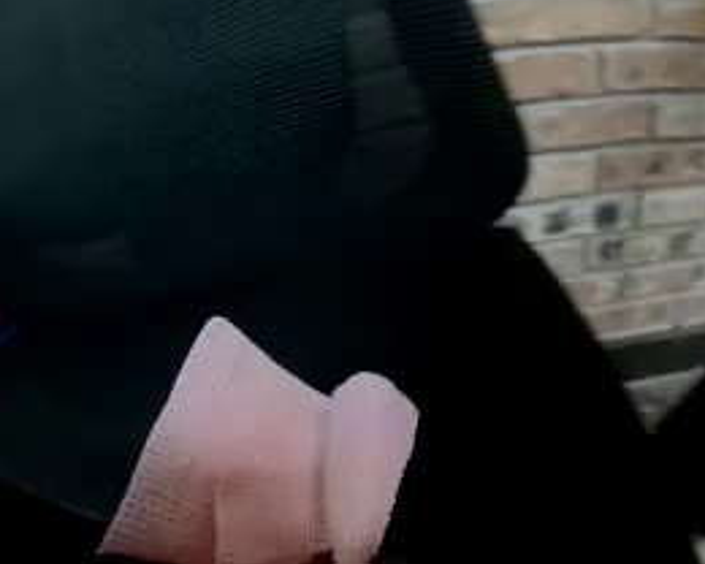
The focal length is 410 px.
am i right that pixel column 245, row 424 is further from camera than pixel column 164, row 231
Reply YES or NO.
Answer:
NO.
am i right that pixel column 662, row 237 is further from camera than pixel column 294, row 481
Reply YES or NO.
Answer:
YES.
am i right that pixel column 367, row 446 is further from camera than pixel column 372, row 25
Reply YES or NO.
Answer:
NO.
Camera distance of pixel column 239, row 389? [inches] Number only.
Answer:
5.0
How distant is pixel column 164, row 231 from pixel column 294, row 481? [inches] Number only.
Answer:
8.7
